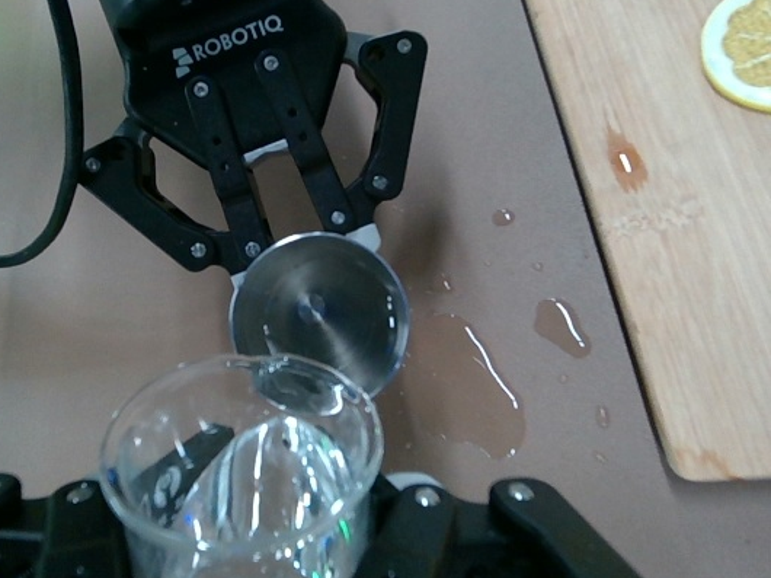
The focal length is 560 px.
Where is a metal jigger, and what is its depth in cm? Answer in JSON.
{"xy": [320, 297], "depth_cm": 15.5}
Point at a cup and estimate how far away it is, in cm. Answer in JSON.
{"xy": [242, 460], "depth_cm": 12.5}
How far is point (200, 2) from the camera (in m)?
0.183
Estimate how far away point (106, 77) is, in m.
0.434
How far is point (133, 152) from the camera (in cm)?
19.1
